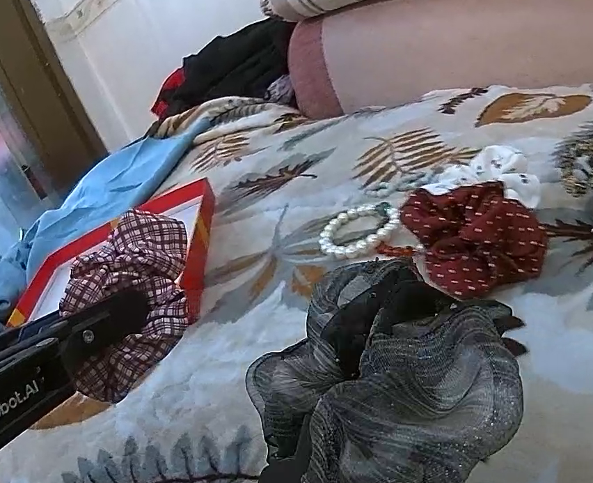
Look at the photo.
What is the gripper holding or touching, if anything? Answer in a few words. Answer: A plaid scrunchie
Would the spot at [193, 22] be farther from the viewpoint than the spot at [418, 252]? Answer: yes
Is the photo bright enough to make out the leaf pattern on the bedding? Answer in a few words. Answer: Yes, it's bright enough
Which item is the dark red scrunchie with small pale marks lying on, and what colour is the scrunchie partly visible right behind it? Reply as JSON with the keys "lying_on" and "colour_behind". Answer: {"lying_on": "leaf-patterned bedding", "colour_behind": "white"}
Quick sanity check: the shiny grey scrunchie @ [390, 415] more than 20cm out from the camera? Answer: no
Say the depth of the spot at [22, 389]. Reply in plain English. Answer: About 10.0cm from the camera.
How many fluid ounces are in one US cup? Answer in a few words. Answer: 8 fluid ounces
